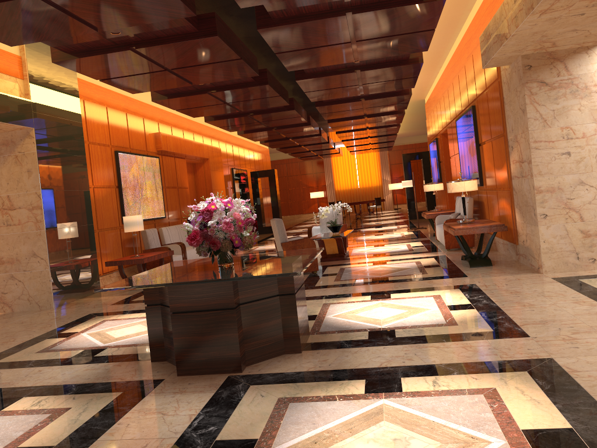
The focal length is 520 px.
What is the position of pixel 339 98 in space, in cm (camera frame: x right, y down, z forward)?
(92, -234, 1157)

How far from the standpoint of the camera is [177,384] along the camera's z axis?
3.80 metres

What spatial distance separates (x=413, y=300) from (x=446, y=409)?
9.40 ft

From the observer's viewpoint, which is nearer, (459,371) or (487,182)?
(459,371)

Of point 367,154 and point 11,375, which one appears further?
point 367,154

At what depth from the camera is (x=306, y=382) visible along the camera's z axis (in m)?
3.55

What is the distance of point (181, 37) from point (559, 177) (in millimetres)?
4934

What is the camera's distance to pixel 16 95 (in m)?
7.60

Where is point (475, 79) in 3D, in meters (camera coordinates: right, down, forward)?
(3.08, -2.16, 8.99)

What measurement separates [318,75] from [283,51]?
1.88 meters

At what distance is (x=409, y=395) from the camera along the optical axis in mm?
3156

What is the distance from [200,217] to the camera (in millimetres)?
4324

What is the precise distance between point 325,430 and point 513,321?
2.44 m

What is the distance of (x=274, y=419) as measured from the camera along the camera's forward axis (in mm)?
3019

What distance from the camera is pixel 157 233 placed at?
35.3 ft

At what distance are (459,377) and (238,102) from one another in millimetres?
7897

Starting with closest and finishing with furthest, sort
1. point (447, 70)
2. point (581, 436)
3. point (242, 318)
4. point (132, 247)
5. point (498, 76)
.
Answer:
point (581, 436)
point (242, 318)
point (498, 76)
point (132, 247)
point (447, 70)

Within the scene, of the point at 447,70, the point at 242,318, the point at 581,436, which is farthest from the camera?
the point at 447,70

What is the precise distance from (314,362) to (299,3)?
12.4 feet

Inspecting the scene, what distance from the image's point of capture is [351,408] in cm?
306

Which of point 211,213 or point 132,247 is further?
point 132,247

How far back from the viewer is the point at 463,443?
251cm

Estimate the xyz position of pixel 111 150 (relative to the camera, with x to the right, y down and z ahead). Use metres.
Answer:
(-3.66, -1.04, 10.12)
